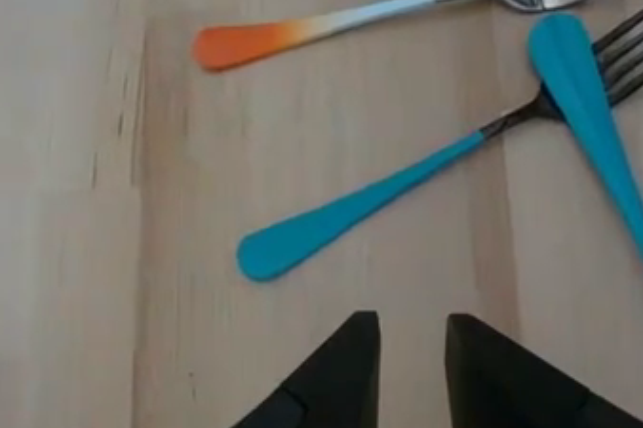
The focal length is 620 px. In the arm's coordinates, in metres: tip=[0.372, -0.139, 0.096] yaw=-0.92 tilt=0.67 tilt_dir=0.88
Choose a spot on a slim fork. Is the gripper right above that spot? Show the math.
Slim fork: pixel (634, 56)
Where the gripper would land: (452, 388)
Gap right in the image ≈ 0.068 m
Gap up in the image ≈ 0.109 m
Image right, in the arm's axes = (cos(yaw), sin(yaw)) = (cos(-0.92), sin(-0.92)) = (0.606, -0.796)
Image up, in the arm's axes = (-sin(yaw), cos(yaw)) = (0.796, 0.606)
Move = gap right × image right + gap up × image up = 0.068 × (0.606, -0.796) + 0.109 × (0.796, 0.606) = (0.128, 0.012) m
Target = tip + move = (0.372, -0.139) + (0.128, 0.012) = (0.500, -0.127) m
Length of the move = √(0.128² + 0.012²) = 0.129 m
Lined up (within 0.02 m)? 0.129 ≥ 0.02, so no
